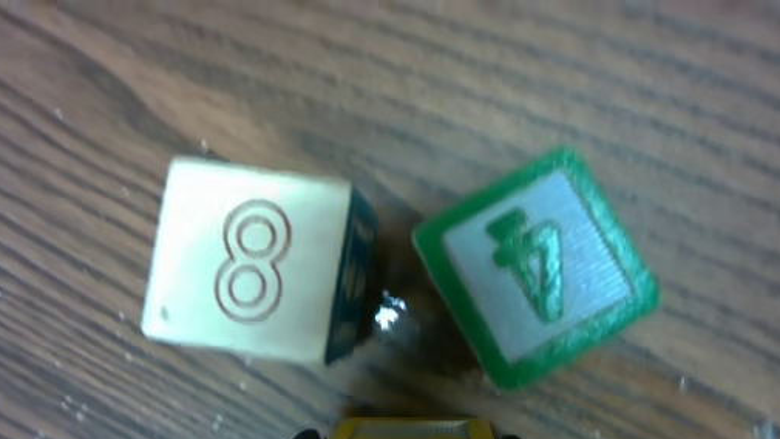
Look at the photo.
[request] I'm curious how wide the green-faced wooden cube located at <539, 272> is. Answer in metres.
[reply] 0.029
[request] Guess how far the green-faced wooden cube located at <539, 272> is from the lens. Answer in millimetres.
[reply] 77
